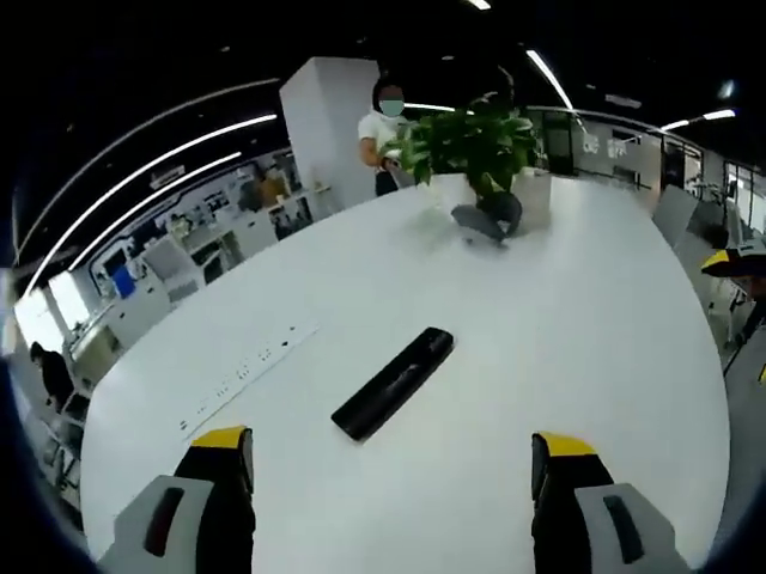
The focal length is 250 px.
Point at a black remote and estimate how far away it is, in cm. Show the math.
Pixel: (393, 383)
Endpoints: (383, 368), (410, 398)
Span in pixels = sqrt((410 - 383)^2 + (398 - 368)^2) = 40 px
Actual span: about 4.0 cm
Depth = focal length * actual span / span in pixels = 250 * 4.0 / 40 = 25.0 cm
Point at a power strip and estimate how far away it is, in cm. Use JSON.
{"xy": [245, 371], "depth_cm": 30.7}
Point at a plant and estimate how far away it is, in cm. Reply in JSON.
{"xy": [473, 138], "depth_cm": 42.1}
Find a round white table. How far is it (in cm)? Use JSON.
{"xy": [575, 311], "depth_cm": 27.6}
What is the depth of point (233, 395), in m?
0.271
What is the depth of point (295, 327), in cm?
37.0
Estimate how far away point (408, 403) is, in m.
0.231
